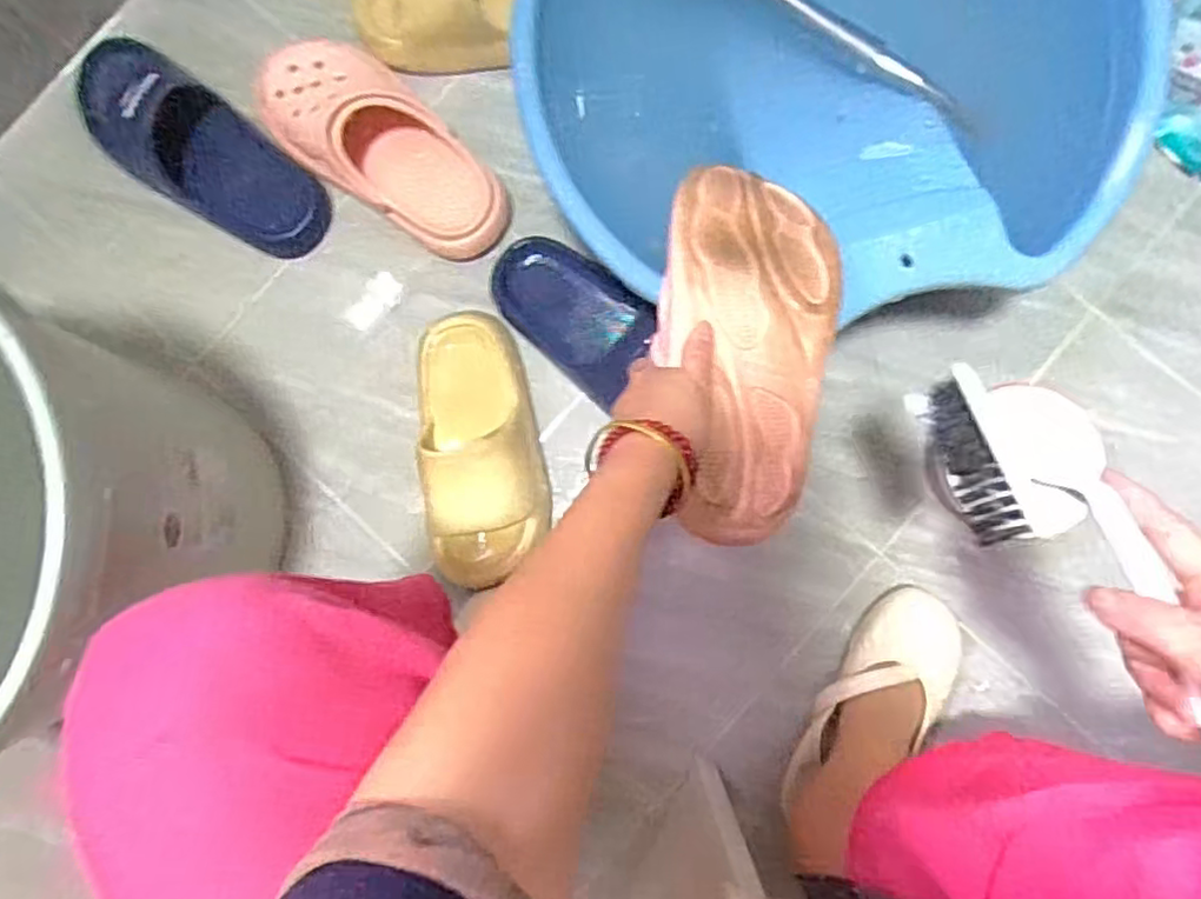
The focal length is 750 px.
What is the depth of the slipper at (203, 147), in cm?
73.7
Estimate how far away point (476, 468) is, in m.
0.639
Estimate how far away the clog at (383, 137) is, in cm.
71.6
